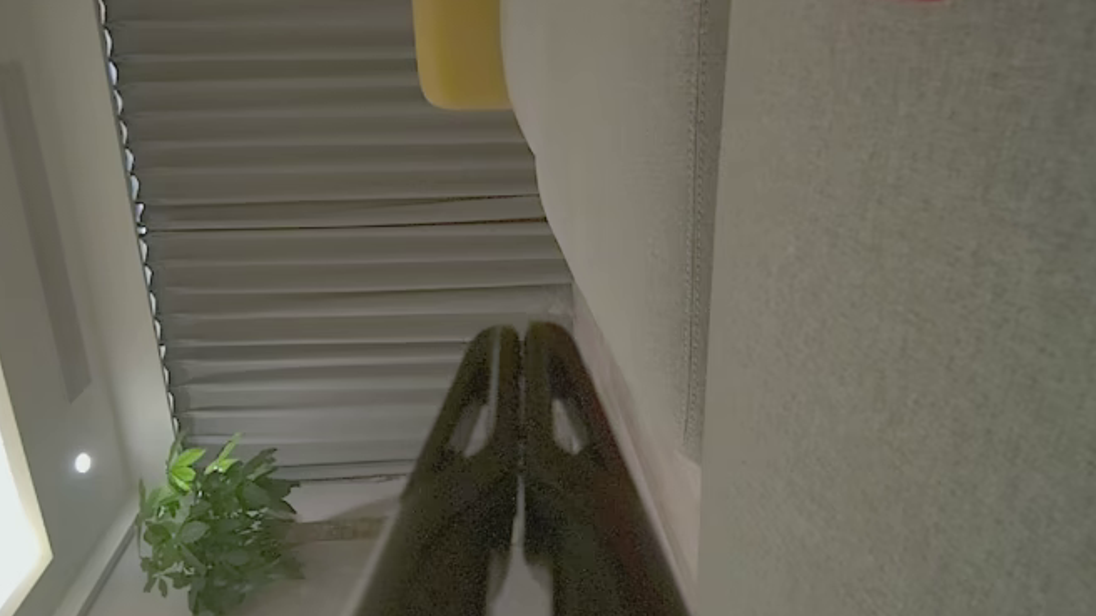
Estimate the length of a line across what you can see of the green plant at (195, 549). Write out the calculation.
True size ~ 71.2 cm
Edge pixels: (146, 590), (279, 479)
Size in the image = sqrt((279 - 146)**2 + (590 - 479)**2) = 173 px
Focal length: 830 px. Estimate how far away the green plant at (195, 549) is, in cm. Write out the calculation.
Distance = focal length * true size / size in the image = 830 * 71.2 / 173 = 341.6 cm
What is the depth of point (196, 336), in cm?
407.5
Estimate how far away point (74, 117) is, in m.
3.637
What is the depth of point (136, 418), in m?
4.164
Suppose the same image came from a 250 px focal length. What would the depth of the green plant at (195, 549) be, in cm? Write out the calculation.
Distance = focal length * true size / size in the image = 250 * 71.2 / 173 = 102.9 cm
